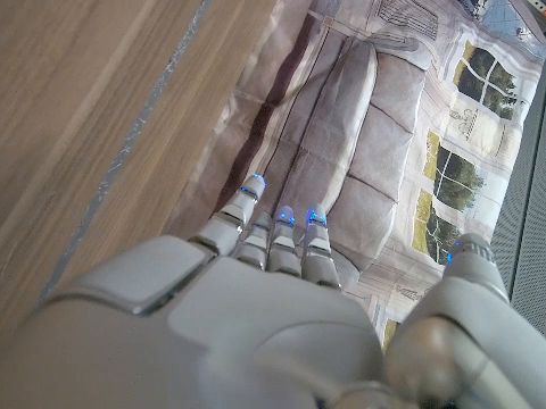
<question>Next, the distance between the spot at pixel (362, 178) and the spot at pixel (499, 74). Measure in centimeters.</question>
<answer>About 66.5 cm.</answer>
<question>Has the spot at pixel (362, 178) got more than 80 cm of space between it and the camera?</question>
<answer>No.</answer>
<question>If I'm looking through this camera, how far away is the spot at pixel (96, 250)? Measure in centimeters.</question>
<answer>About 34.9 cm.</answer>
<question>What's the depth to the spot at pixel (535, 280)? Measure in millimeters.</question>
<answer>About 1036 mm.</answer>
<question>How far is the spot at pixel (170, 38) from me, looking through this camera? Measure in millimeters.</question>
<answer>About 305 mm.</answer>
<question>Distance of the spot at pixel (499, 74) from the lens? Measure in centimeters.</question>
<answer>About 73.4 cm.</answer>
